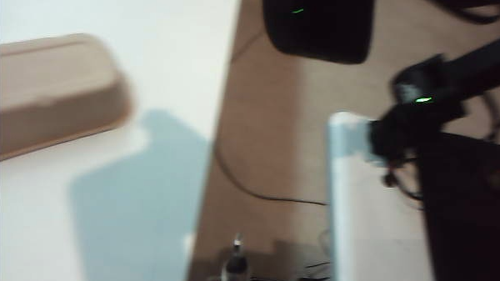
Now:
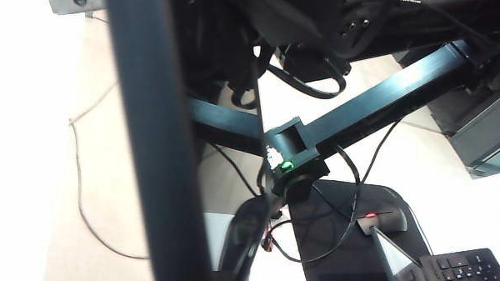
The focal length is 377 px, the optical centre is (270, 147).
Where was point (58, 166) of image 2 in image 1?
[219, 86]
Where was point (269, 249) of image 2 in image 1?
[388, 185]
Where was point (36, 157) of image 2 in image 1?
[203, 77]
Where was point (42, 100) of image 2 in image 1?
[208, 32]
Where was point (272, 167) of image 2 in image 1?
[407, 101]
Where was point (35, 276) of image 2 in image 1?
[201, 165]
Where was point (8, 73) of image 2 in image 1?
[183, 9]
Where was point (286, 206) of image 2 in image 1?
[411, 150]
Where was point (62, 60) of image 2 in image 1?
[223, 0]
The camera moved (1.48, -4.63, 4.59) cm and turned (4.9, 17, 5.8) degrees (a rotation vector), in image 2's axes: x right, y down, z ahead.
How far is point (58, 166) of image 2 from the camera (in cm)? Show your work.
Same point in image 1: (219, 86)
Lens distortion: small
Corrected for the turn = (219, 86) rotated by (-4.9, -17, -5.8) degrees = (93, 127)
Disparity in y = 127 - 166 = -39 px
Pixels from centre = 127 - 147 = -20 px
Depth = (focal length × move down - pixels from centre × move ahead) / disparity = (377 × (-4.63) - (-20) × 4.59) / (-39) = (-1745.51 - (-91.8)) / (-39) = -1653.71 / (-39) = 42.4 cm
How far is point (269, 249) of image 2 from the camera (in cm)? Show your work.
Same point in image 1: (388, 185)
Lens distortion: small
Corrected for the turn = (388, 185) rotated by (-4.9, -17, -5.8) degrees = (278, 209)
Disparity in y = 209 - 249 = -40 px
Pixels from centre = 209 - 147 = 62 px
Depth = (focal length × move down - pixels from centre × move ahead) / disparity = (377 × (-4.63) - 62 × 4.59) / (-40) = (-1745.51 - 284.58) / (-40) = -2030.09 / (-40) = 50.8 cm
